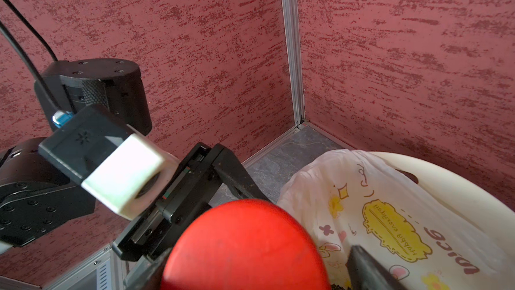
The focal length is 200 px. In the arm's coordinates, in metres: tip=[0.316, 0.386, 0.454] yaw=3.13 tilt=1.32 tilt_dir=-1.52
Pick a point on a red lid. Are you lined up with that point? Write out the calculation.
Red lid: at (246, 275)
Spot straight below the gripper: (262, 260)
Gap right in the image ≈ -0.001 m
Gap up in the image ≈ -0.013 m
Image right, in the arm's axes = (cos(yaw), sin(yaw)) = (cos(3.13), sin(3.13)) = (-1.000, 0.012)
Image up, in the arm's axes = (-sin(yaw), cos(yaw)) = (-0.012, -1.000)
Move = gap right · image right + gap up · image up = -0.001 · (-1.000, 0.012) + (-0.013) · (-0.012, -1.000) = (0.001, 0.013) m
Goal = tip + move = (0.316, 0.386) + (0.001, 0.013) = (0.317, 0.399) m
Length of the move = √(0.001² + 0.013²) = 0.013 m
Lined up (within 0.02 m)? 0.013 < 0.02, so yes
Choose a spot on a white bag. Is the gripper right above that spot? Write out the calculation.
White bag: at (353, 201)
Spot straight below the gripper: (262, 260)
Gap right in the image ≈ 0.103 m
Gap up in the image ≈ 0.145 m
Image right, in the arm's axes = (cos(yaw), sin(yaw)) = (cos(3.13), sin(3.13)) = (-1.000, 0.012)
Image up, in the arm's axes = (-sin(yaw), cos(yaw)) = (-0.012, -1.000)
Move = gap right · image right + gap up · image up = 0.103 · (-1.000, 0.012) + 0.145 · (-0.012, -1.000) = (-0.105, -0.144) m
Goal = tip + move = (0.316, 0.386) + (-0.105, -0.144) = (0.211, 0.242) m
Length of the move = √((-0.105)² + (-0.144)²) = 0.178 m
Lined up (within 0.02 m)? 0.178 ≥ 0.02, so no
